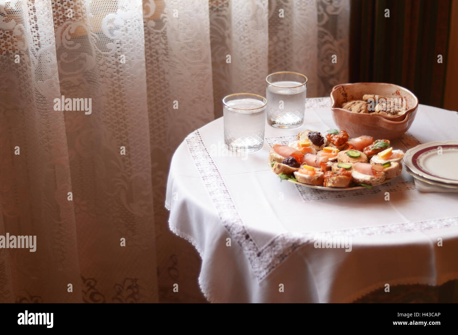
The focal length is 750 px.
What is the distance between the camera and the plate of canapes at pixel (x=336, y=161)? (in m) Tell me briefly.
Roughly 1.35 m from the viewpoint.

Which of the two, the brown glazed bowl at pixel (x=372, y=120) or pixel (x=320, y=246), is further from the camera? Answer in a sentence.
The more distant is the brown glazed bowl at pixel (x=372, y=120).

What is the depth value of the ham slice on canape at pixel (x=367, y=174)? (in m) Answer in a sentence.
The ham slice on canape at pixel (x=367, y=174) sits about 1.29 m away.

